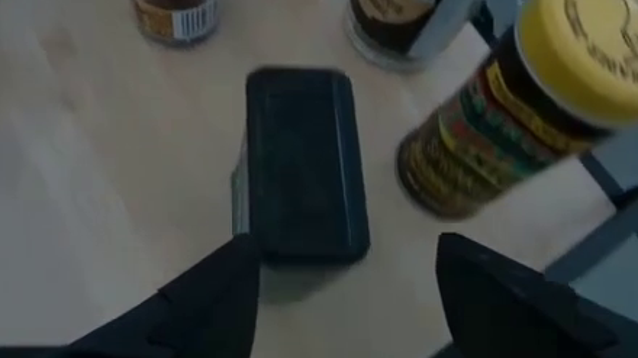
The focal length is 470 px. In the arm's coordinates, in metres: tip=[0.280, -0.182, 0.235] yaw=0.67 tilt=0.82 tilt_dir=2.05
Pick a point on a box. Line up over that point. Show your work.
Box: at (302, 186)
Where the gripper would land: (346, 260)
Error right in the picture ~ -0.011 m
Error up in the picture ~ 0.018 m
Picture right, in the arm's axes = (cos(yaw), sin(yaw)) = (cos(0.67), sin(0.67)) = (0.784, 0.621)
Picture up, in the arm's axes = (-sin(yaw), cos(yaw)) = (-0.621, 0.784)
Move = error right * picture right + error up * picture up = -0.011 * (0.784, 0.621) + 0.018 * (-0.621, 0.784) = (-0.020, 0.007) m
New position = tip + move = (0.280, -0.182) + (-0.020, 0.007) = (0.260, -0.175) m
Distance to move = sqrt((-0.020)**2 + 0.007**2) = 0.021 m
Lined up before the move (within 0.02 m)? 0.021 >= 0.02, so no
